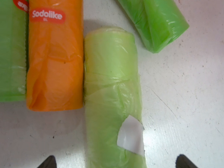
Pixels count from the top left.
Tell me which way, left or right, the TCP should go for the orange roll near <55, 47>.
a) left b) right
a

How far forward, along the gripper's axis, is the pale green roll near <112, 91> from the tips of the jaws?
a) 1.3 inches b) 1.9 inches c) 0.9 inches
a

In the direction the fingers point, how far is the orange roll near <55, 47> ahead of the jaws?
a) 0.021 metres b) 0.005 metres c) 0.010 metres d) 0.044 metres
d

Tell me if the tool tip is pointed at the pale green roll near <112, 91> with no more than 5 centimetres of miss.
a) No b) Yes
b

